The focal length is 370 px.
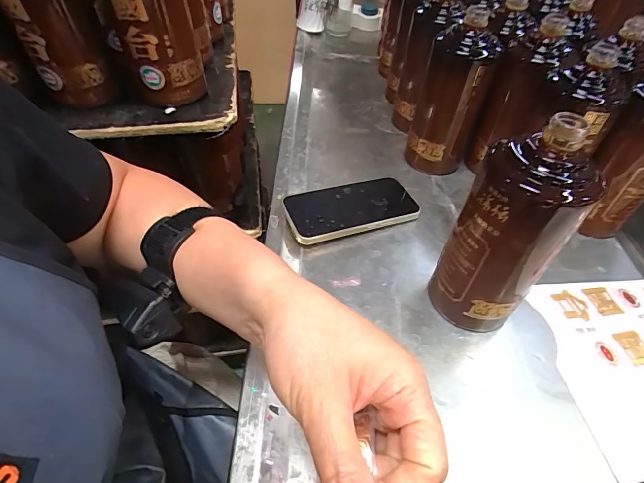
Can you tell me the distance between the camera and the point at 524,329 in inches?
13.53

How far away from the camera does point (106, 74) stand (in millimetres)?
450

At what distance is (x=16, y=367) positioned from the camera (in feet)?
0.561

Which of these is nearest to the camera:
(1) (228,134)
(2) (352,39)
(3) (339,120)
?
(1) (228,134)

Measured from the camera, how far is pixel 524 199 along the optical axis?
24.7 centimetres

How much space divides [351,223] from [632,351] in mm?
295

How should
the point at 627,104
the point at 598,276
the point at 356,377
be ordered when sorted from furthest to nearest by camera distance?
the point at 598,276
the point at 627,104
the point at 356,377

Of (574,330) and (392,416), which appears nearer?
(392,416)

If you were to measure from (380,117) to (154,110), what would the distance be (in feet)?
1.104

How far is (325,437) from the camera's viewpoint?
163 millimetres

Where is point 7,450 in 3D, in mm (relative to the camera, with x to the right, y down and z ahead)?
(-126, 84, 155)

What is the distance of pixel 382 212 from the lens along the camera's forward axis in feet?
1.428

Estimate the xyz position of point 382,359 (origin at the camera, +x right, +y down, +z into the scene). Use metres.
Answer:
(0.030, 0.058, 0.182)

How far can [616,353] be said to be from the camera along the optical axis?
33.6cm

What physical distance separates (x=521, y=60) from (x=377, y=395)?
1.358ft

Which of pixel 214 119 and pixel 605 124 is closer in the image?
pixel 605 124

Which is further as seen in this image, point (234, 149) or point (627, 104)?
point (234, 149)

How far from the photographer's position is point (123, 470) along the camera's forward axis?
0.253m

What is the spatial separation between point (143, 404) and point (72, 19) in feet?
1.328

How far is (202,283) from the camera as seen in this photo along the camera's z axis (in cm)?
25.5

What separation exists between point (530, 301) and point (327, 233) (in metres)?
0.218

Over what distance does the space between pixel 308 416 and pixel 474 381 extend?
202mm

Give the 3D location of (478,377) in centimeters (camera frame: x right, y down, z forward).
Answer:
(13.6, 11.7, 31.6)
